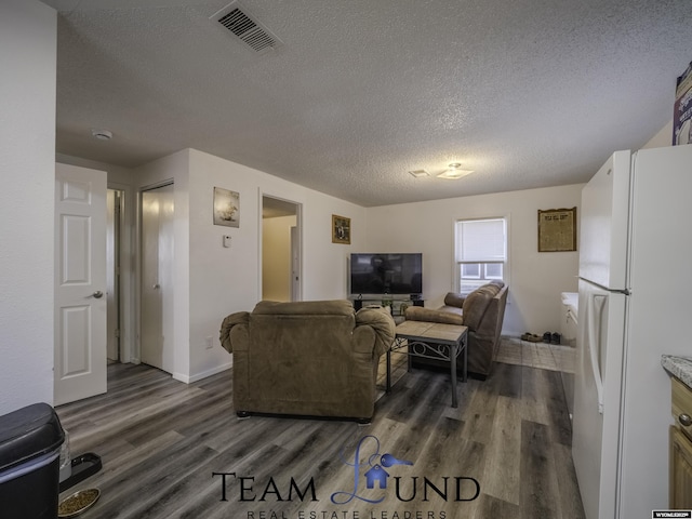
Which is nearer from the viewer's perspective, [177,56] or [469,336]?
[177,56]

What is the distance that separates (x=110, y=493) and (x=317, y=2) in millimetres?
2602

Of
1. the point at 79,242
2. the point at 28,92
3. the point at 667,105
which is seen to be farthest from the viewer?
the point at 79,242

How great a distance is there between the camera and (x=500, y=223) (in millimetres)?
4820

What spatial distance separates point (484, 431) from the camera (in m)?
2.03

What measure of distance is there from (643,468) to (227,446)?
209cm

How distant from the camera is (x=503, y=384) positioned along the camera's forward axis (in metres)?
2.83

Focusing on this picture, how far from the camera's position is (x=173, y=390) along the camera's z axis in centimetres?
271

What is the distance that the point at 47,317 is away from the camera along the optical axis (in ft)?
3.84

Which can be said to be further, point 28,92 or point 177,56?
point 177,56

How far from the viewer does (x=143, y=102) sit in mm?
2004

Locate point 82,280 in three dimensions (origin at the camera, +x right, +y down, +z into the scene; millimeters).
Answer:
(-2397, 192, 2596)

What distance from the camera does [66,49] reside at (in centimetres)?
150

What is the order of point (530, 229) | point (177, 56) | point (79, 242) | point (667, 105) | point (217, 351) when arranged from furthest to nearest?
point (530, 229)
point (217, 351)
point (79, 242)
point (667, 105)
point (177, 56)

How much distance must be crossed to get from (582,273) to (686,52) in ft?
4.05

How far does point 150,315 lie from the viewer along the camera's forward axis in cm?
334

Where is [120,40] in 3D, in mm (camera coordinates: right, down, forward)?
(-1141, -1108, 1443)

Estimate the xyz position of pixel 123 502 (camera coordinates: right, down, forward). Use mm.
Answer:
(-1121, 1225, 1438)

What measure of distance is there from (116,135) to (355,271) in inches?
151

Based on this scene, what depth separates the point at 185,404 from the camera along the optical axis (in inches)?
95.9

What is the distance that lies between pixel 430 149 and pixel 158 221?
3.10 m

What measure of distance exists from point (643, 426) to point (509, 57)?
1.78 meters

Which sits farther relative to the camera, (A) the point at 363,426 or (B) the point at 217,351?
(B) the point at 217,351
